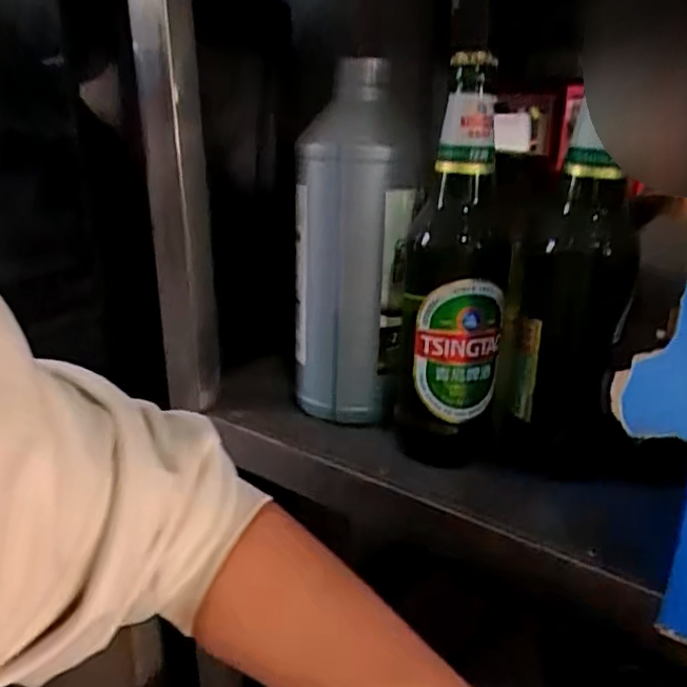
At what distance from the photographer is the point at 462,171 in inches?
16.35

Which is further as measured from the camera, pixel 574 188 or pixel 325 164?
pixel 325 164

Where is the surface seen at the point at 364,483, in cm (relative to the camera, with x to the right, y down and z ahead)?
(1.4, 9.5, 45.8)

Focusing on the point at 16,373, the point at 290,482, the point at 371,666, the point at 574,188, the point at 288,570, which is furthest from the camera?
the point at 290,482

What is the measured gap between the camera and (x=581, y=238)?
0.41 meters

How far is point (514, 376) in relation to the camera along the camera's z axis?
1.486 ft

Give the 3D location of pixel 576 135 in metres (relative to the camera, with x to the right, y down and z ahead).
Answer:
(0.141, -0.126, 0.408)

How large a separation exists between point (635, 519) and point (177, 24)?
41.5 centimetres

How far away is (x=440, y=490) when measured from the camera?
434mm

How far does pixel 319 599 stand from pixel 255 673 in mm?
56

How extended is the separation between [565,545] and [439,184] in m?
0.23

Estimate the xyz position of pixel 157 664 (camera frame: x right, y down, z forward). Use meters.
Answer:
(-0.197, 0.340, 0.715)

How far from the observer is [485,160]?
414 mm

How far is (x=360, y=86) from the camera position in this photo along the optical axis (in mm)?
456

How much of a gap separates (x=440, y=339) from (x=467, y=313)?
0.079ft

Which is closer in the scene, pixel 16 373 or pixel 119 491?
pixel 16 373

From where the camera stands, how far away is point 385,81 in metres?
0.45

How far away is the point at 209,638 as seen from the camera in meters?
0.34

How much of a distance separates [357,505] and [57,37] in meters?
0.42

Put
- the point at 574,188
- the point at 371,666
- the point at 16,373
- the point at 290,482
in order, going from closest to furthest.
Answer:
the point at 16,373 → the point at 371,666 → the point at 574,188 → the point at 290,482

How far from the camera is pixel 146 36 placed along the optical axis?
0.46m

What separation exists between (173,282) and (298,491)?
0.19m

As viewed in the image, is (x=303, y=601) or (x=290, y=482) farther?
(x=290, y=482)
